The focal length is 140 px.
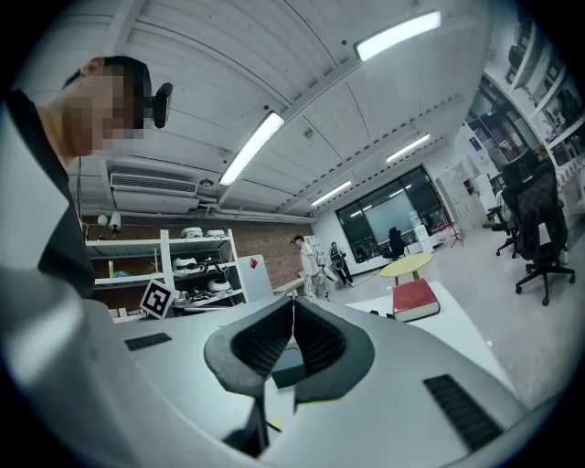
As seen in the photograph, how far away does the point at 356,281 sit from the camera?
389.7cm

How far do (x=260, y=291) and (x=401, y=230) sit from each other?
4452 mm

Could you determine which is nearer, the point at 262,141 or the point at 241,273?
the point at 262,141

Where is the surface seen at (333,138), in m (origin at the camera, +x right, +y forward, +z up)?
(0.721, 2.175, 1.625)

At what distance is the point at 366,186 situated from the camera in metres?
4.546

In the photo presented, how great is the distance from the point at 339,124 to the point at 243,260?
2.771 m

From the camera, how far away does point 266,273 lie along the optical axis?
247.1 cm

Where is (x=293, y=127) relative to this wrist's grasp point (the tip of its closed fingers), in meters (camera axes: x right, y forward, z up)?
(0.023, 1.666, 1.547)

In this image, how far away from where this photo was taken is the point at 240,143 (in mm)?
1759

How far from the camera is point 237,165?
5.379ft

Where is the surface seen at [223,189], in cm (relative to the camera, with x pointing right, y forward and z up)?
(-134.0, 247.4, 76.8)

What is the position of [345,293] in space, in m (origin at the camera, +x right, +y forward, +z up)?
(1.357, 3.298, -1.680)

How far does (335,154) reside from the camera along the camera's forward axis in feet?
8.589

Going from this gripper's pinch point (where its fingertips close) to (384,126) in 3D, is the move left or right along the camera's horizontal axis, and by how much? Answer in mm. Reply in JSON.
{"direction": "right", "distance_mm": 1804}

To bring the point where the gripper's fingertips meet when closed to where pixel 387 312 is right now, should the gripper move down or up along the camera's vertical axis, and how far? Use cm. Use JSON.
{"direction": "down", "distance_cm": 33.0}

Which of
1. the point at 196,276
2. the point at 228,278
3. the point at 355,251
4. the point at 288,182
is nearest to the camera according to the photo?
the point at 196,276

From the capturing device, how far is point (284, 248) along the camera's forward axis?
4062mm

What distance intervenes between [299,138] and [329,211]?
11.992 feet

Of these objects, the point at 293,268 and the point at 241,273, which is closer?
the point at 241,273

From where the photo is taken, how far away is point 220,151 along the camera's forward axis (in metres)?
1.748

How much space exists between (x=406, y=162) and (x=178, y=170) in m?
5.865

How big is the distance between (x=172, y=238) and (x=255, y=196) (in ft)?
6.540

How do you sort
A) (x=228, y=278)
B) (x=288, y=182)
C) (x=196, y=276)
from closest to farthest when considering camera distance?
1. (x=196, y=276)
2. (x=228, y=278)
3. (x=288, y=182)

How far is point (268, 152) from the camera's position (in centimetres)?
209.1

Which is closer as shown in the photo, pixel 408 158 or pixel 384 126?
pixel 384 126

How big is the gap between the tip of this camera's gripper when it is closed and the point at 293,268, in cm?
400.5

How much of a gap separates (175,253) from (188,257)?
245mm
